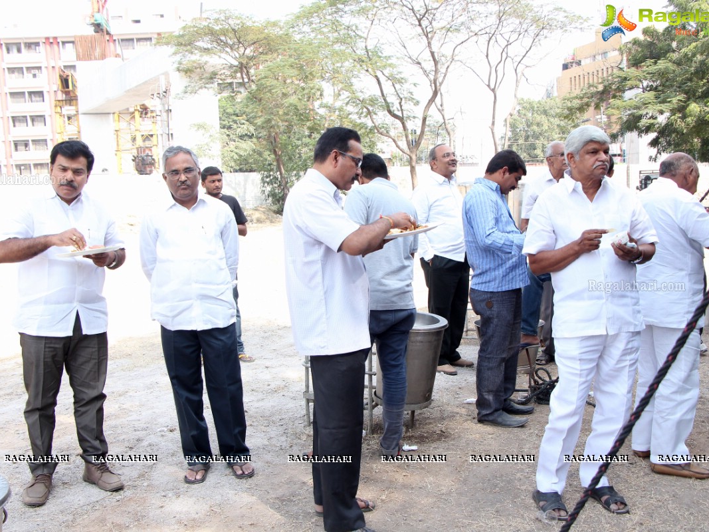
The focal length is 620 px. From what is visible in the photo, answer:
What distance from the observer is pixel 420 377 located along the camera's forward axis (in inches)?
170

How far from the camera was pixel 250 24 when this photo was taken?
26.6 meters

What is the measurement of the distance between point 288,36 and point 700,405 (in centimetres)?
2490

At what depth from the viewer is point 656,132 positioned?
2044 centimetres

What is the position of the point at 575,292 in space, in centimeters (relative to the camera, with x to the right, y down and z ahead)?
(114, 14, 318)

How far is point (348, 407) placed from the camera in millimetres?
2944

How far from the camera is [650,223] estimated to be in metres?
3.31

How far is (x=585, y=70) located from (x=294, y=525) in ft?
221

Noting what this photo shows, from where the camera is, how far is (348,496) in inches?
118

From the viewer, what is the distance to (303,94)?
24.8 metres

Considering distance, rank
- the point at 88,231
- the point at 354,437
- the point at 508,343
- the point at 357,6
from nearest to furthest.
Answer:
the point at 354,437, the point at 88,231, the point at 508,343, the point at 357,6

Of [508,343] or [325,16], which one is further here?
[325,16]

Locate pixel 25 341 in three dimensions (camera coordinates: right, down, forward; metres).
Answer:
(-1.87, 0.43, 3.54)

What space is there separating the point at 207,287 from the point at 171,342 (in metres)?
0.40

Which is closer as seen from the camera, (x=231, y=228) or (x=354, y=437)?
(x=354, y=437)

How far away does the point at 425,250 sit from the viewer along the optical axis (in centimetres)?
592

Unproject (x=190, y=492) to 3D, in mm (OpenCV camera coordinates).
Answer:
(-983, 1355, 3713)

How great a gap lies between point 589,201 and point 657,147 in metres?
21.7

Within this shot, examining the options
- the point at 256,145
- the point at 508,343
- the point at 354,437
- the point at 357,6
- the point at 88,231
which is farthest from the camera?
the point at 256,145

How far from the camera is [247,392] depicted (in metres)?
5.57

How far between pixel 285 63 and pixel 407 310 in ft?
73.9

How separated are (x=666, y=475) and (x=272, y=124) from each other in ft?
80.1

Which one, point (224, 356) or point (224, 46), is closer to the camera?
point (224, 356)
